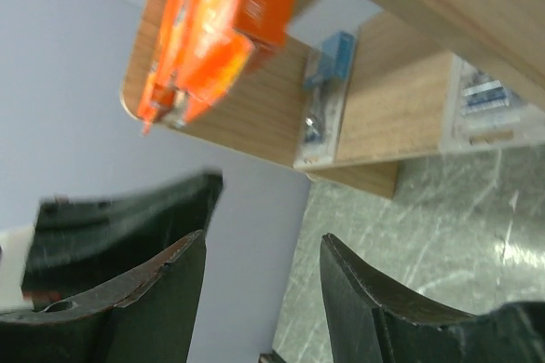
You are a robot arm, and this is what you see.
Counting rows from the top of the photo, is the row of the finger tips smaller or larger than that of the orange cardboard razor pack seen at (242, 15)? Larger.
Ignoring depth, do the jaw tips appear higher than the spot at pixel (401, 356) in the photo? Yes.
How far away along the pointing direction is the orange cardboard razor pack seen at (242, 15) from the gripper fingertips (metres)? 0.065m.
